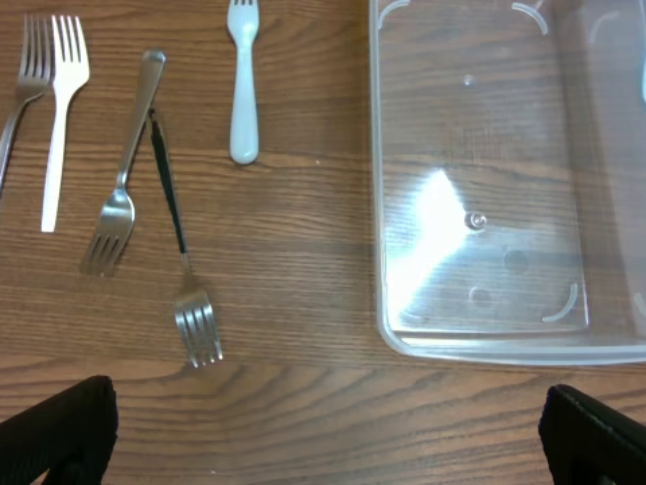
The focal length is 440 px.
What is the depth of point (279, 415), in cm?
30.0
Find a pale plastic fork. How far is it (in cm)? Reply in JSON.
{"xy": [244, 86], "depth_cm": 34.8}
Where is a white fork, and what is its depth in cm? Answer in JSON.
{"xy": [70, 47], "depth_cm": 34.9}
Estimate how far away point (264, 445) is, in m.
0.296
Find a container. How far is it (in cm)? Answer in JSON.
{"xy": [559, 257], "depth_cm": 33.3}
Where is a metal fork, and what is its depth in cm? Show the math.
Location: (116, 222)
Endpoints: (98, 274), (163, 56)
Size in the image = √((163 - 98)² + (274 - 56)²) = 227 px
Real size ≈ 18.1 cm
Depth = focal length · real size / size in the image = 440 · 18.1 / 227 = 35.1 cm
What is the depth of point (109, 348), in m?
0.305
